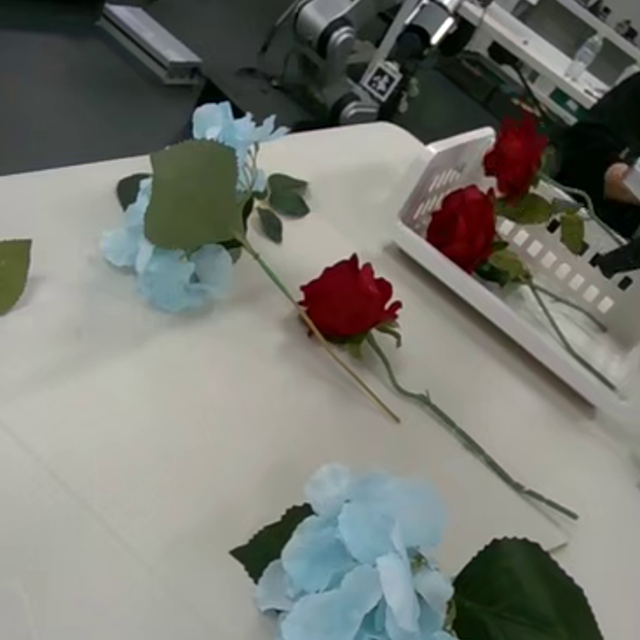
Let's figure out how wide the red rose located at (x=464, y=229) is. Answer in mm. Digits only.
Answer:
77
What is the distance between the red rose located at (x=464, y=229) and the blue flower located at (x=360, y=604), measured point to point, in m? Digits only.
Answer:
0.50
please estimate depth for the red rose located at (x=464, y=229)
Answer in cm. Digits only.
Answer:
76
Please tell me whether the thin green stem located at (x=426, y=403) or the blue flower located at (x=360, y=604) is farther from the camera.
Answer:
thin green stem
